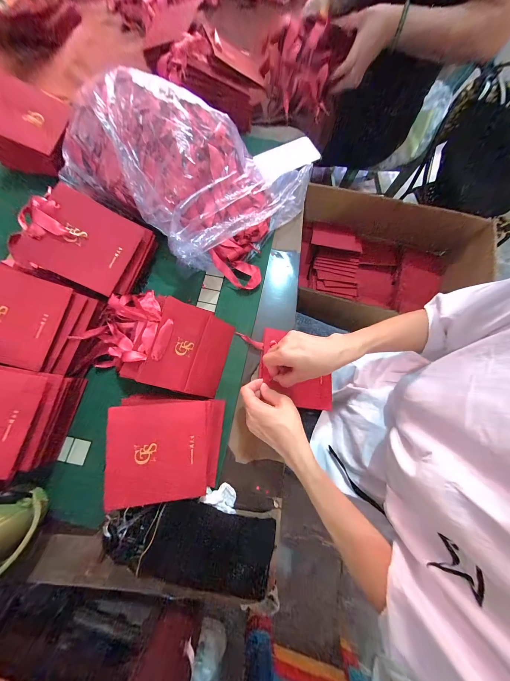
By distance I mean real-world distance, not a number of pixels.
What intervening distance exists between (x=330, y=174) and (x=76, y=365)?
4.064ft

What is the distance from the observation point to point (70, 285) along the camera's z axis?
37.1cm

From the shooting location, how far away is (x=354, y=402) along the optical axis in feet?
1.49

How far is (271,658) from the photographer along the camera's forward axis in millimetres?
597

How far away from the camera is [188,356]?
1.222 feet

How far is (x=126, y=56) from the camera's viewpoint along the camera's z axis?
0.60 metres

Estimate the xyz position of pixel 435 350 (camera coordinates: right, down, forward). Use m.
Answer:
(0.307, 0.017, 0.376)

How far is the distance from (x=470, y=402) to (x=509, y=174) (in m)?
1.05

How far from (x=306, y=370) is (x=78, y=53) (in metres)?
1.25

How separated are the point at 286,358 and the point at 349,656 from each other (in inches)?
38.91

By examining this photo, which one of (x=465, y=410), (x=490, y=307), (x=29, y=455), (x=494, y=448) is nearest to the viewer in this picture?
(x=494, y=448)

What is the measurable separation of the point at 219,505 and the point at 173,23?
1.05 meters

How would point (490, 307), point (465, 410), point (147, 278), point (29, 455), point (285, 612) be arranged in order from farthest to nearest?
point (285, 612) > point (147, 278) > point (29, 455) > point (490, 307) > point (465, 410)

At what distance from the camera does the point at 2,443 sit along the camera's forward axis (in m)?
0.30

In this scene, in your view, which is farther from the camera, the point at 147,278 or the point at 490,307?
the point at 147,278

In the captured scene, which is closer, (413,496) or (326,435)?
(413,496)

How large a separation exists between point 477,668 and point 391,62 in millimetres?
1010

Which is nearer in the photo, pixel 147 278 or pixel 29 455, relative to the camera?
pixel 29 455

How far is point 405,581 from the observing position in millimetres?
241

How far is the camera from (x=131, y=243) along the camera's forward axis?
0.40 metres

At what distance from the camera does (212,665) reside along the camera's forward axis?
62.1cm

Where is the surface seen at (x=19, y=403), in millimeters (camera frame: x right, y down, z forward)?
(-344, 92, 322)

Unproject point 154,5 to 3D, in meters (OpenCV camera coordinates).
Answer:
(-0.296, -0.987, 0.652)
